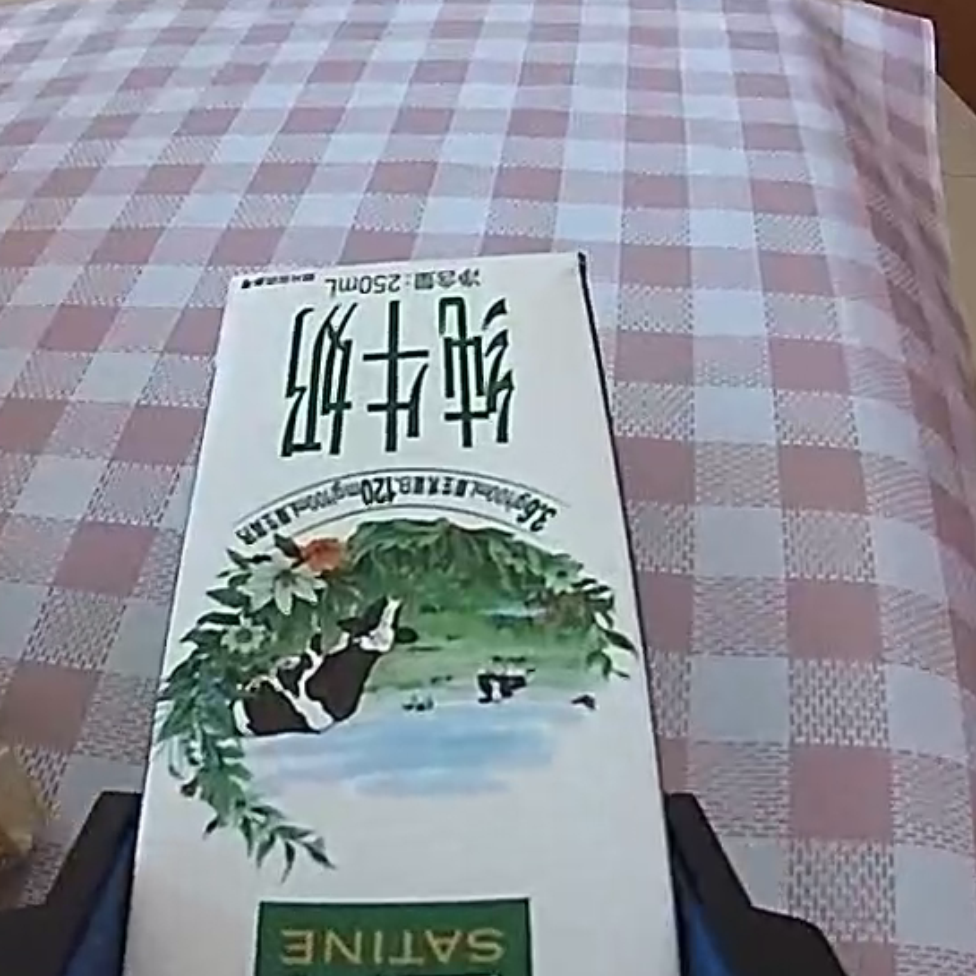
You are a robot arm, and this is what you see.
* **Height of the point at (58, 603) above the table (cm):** 0
